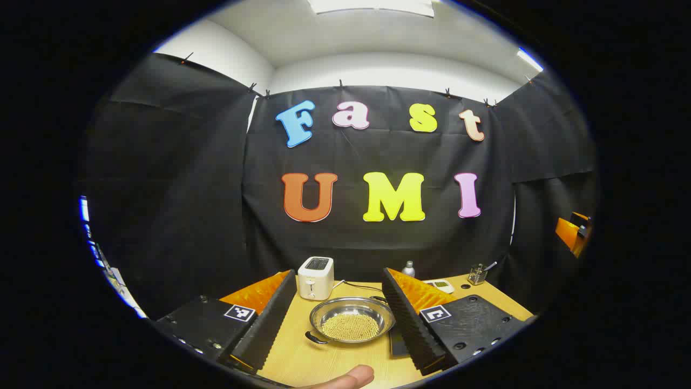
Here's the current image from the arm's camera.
Give the depth of point (399, 242) relative to the camera. Measure in m. Leave out the unit.
0.873

Give me the range from the camera to the toaster near (315, 277). Measure in m. Leave out the unit.
0.570

Can you tell how far point (440, 237) is from the camera (m)? Leave out the unit.
0.839

What distance is point (373, 254) from the camera at (m)? Leave out the unit.
0.880

By how much does the camera's distance to the bottle near (409, 269) exceed its distance to the pot near (351, 320) (m)? Leave out the unit.
0.155

Please compute the straight-line distance between the pot near (351, 320) and the toaster near (315, 277). Measure in m. Leave out the unit.
0.227

